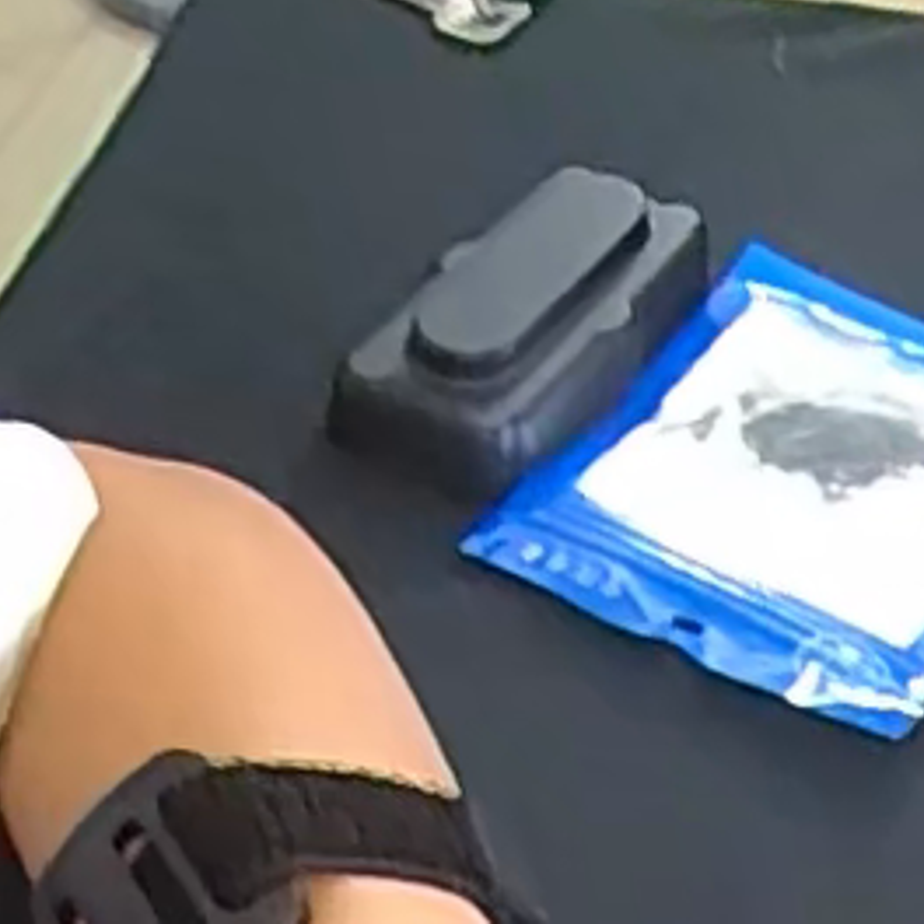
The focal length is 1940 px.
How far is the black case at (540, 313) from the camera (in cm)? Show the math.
Edge pixels: (640, 185), (380, 458)
Physical size ≈ 9.0 cm
Size in the image = √((640 − 380)² + (458 − 185)²) = 377 px
Distance = focal length × physical size ÷ size in the image = 1940 × 9.0 ÷ 377 = 46.3 cm
